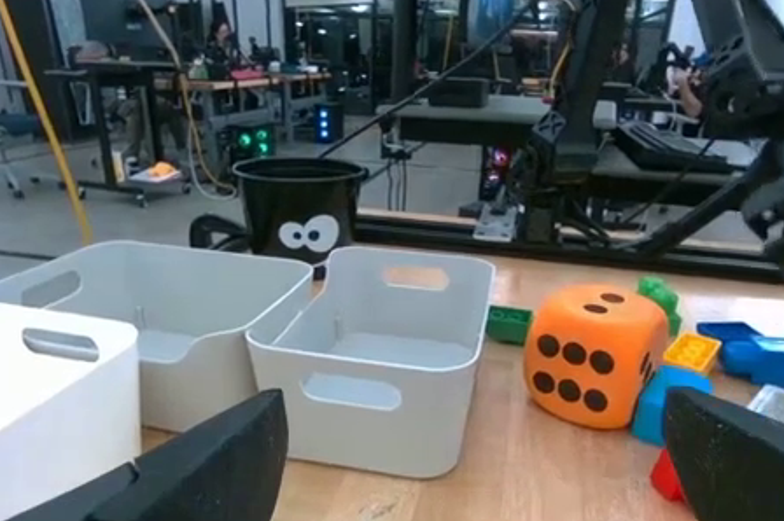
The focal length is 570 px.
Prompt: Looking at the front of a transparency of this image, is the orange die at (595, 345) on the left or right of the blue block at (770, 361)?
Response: left

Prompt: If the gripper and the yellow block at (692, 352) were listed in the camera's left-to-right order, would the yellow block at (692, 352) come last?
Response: yes

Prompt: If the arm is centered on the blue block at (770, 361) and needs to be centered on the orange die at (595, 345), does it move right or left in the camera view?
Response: left

